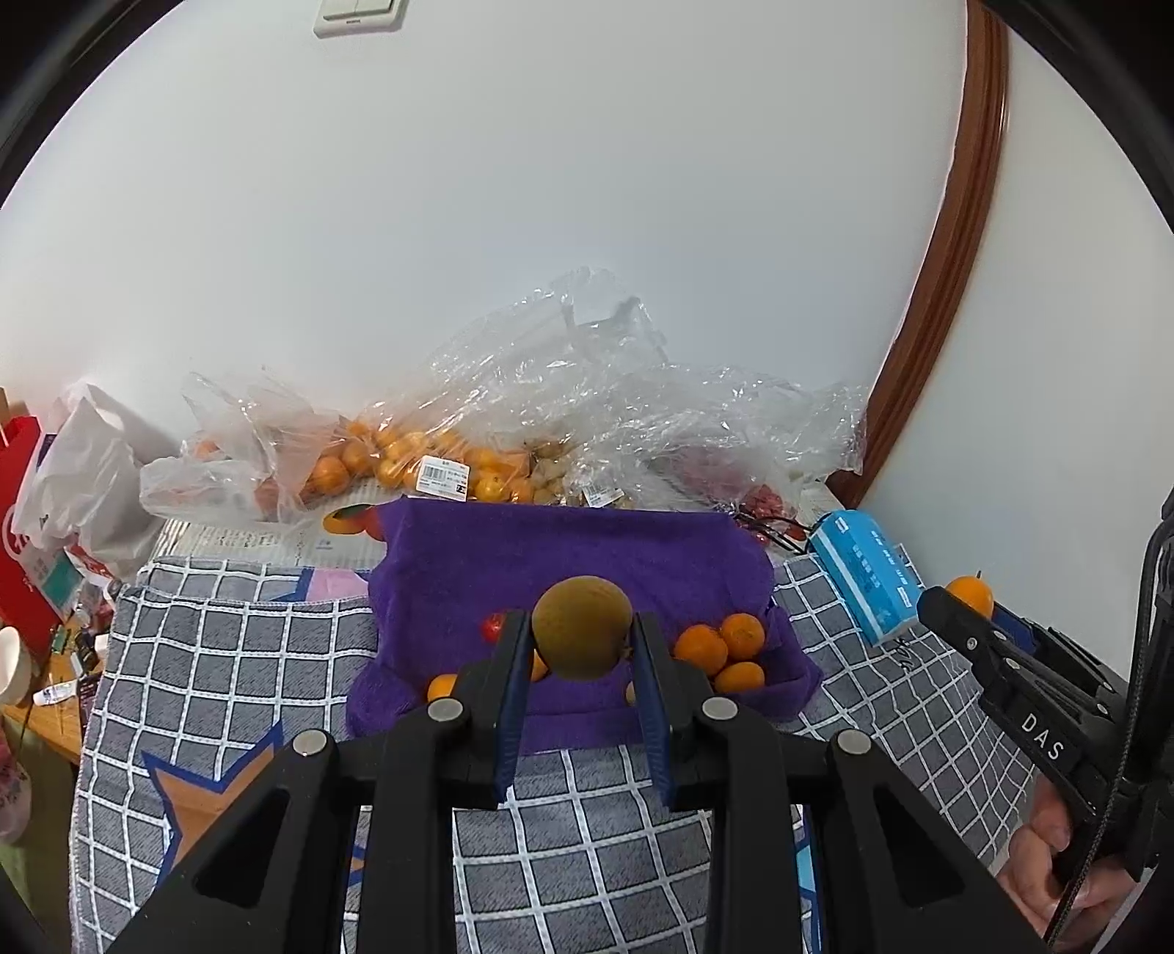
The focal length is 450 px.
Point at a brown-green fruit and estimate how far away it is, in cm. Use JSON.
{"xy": [580, 621], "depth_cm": 11.0}
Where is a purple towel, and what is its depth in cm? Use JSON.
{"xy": [458, 564], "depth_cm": 37.9}
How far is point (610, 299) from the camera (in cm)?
45.3
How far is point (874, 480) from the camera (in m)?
0.659
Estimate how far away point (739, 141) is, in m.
0.345
